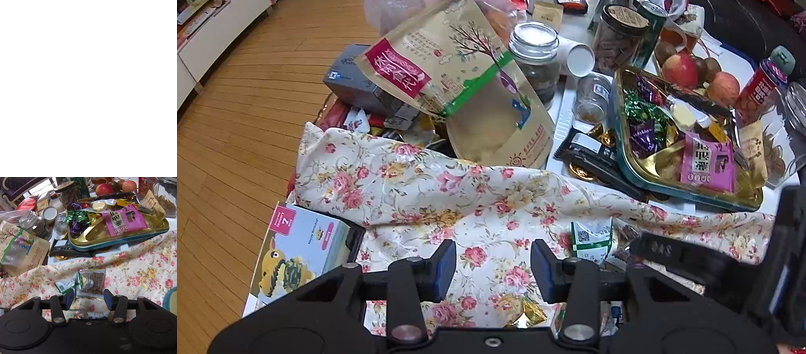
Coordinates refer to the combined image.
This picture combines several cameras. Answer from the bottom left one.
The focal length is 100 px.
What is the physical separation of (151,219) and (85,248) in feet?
0.659

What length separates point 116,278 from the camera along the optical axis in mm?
230

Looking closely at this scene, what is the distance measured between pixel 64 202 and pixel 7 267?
29.8 centimetres

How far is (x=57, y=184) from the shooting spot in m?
0.318

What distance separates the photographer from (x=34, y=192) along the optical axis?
5.790ft

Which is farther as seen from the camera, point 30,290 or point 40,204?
point 40,204

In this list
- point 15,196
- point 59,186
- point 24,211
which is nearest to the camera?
point 59,186

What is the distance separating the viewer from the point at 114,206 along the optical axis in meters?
0.232

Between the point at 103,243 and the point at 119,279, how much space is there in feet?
0.301

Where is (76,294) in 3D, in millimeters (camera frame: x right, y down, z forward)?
(-27, 65, 219)

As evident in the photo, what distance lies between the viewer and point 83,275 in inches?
8.70

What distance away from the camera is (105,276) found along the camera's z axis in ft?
0.778

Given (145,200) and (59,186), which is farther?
(59,186)

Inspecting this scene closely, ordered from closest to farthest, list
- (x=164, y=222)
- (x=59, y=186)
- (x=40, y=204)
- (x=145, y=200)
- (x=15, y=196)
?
(x=164, y=222) → (x=145, y=200) → (x=59, y=186) → (x=40, y=204) → (x=15, y=196)

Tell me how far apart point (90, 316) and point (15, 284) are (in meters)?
0.215

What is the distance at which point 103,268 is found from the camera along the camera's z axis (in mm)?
238

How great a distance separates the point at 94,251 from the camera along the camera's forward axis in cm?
24.4

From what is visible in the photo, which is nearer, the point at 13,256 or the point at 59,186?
the point at 13,256

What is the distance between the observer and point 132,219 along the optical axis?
21.5cm

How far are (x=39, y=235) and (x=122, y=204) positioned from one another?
27.5 cm

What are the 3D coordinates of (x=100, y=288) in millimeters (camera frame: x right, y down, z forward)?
(25, 48, 208)

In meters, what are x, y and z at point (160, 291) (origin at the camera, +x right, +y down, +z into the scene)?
(0.168, 0.060, 0.185)

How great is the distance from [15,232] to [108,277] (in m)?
0.317
